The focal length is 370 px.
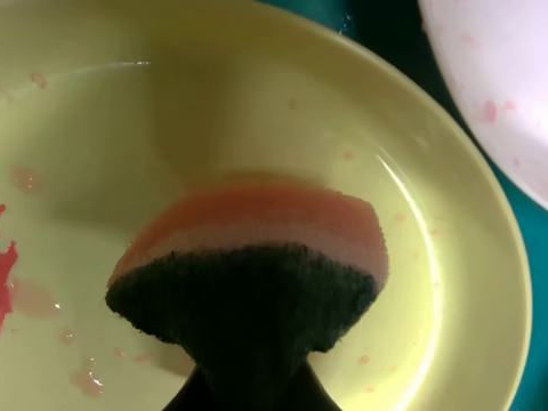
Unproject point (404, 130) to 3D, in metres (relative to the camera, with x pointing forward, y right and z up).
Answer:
(0.085, 0.029, 0.017)

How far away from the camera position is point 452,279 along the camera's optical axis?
0.107 m

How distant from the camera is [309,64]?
0.080 metres

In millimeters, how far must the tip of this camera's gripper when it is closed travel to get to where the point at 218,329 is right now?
37

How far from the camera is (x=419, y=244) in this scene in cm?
10.5

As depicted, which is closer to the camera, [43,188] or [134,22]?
[134,22]

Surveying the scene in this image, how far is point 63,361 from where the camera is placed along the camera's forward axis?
11.6 cm

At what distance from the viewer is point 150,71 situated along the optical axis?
0.085m

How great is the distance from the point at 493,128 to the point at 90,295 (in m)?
0.116

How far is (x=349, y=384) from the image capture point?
123 millimetres

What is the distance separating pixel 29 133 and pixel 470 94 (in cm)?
10.4

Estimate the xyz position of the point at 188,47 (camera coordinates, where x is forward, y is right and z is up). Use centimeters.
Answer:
(8.1, -1.9, 3.5)

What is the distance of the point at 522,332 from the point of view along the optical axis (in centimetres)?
9.8

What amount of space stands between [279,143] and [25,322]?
95 millimetres

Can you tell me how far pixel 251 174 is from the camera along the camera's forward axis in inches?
3.76

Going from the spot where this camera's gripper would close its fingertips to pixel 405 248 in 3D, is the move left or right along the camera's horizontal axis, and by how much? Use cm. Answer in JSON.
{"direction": "right", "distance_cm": 4.3}

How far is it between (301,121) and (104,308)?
0.264 ft

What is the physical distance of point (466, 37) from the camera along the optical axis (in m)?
0.084

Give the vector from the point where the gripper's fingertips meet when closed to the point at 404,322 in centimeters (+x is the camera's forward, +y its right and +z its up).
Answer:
(2.0, 4.6, -0.2)

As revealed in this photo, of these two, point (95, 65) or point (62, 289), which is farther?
point (62, 289)

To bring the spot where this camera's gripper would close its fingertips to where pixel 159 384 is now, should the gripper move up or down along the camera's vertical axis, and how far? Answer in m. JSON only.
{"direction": "down", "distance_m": 0.026}

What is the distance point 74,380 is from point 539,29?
6.45 inches

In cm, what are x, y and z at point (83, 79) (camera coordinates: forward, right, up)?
(8.3, -4.4, 2.9)
